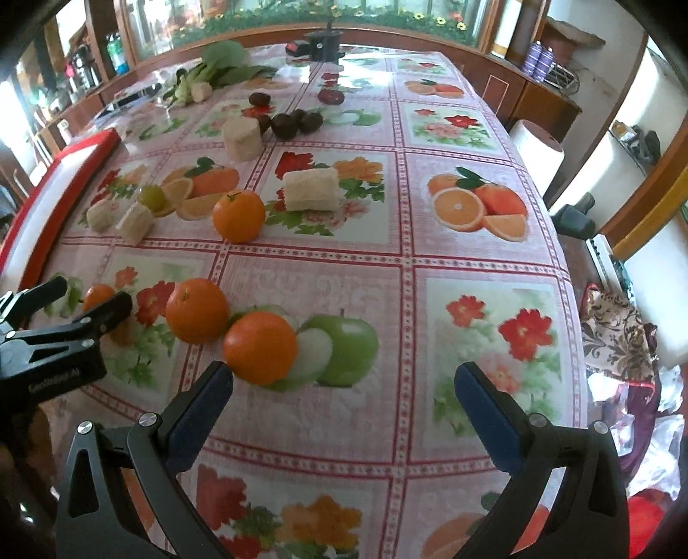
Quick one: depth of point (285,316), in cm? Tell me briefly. From the lens, point (285,316) is about 14.9 centimeters away.
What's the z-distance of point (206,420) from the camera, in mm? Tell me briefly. From the viewpoint of this photo, point (206,420) is 79 millimeters away.
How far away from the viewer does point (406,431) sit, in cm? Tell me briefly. The z-distance from the camera to point (406,431) is 11.9 centimeters.
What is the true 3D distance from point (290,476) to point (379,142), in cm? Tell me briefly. Point (290,476) and point (379,142) are 26.6 centimeters apart.
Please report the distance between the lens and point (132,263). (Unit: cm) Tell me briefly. The range from the camera to point (132,263) is 15.9 centimeters.
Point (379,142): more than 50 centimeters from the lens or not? nope
